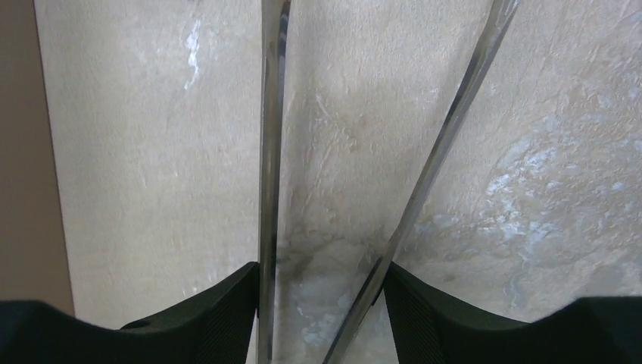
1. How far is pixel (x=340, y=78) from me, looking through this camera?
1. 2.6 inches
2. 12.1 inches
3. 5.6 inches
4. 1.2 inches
3.
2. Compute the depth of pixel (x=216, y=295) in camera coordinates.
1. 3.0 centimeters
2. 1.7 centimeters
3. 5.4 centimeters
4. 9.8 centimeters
4.
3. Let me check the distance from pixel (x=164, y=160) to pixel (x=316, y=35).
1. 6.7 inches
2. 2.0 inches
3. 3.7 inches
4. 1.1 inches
3.
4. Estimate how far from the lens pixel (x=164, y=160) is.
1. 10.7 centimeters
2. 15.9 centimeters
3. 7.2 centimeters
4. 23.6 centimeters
2.
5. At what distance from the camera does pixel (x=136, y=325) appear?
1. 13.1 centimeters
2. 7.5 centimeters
2.
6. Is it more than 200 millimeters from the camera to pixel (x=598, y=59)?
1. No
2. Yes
1.
